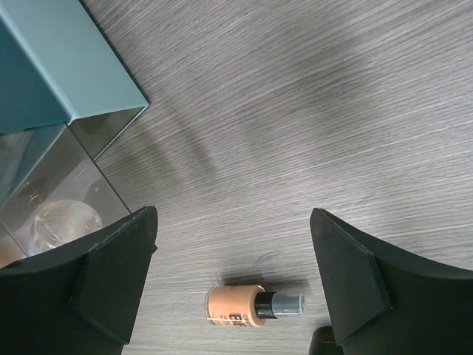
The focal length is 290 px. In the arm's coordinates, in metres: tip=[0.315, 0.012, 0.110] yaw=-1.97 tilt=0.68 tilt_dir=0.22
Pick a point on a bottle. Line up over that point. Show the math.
Bottle: at (244, 306)
Going straight down, the gripper lands at: (285, 164)
Offset right in the picture ~ -0.021 m
Offset up in the picture ~ -0.128 m
Picture right, in the arm's axes = (cos(yaw), sin(yaw)) = (cos(-1.97), sin(-1.97)) = (-0.389, -0.921)
Picture up, in the arm's axes = (-sin(yaw), cos(yaw)) = (0.921, -0.389)
Move = offset right * picture right + offset up * picture up = -0.021 * (-0.389, -0.921) + (-0.128) * (0.921, -0.389) = (-0.110, 0.069) m
New position = tip + move = (0.315, 0.012) + (-0.110, 0.069) = (0.205, 0.081) m
Distance to move = sqrt((-0.110)**2 + 0.069**2) = 0.130 m
Lined up before moving (within 0.02 m)? 0.130 >= 0.02, so no
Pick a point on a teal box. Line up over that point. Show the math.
Teal box: at (63, 75)
Going straight down, the gripper lands at: (285, 164)
Offset right in the picture ~ -0.142 m
Offset up in the picture ~ 0.066 m
Picture right, in the arm's axes = (cos(yaw), sin(yaw)) = (cos(-1.97), sin(-1.97)) = (-0.389, -0.921)
Picture up, in the arm's axes = (-sin(yaw), cos(yaw)) = (0.921, -0.389)
Move = offset right * picture right + offset up * picture up = -0.142 * (-0.389, -0.921) + 0.066 * (0.921, -0.389) = (0.116, 0.105) m
New position = tip + move = (0.315, 0.012) + (0.116, 0.105) = (0.431, 0.117) m
Distance to move = sqrt(0.116**2 + 0.105**2) = 0.156 m
Lined up before moving (within 0.02 m)? 0.156 >= 0.02, so no
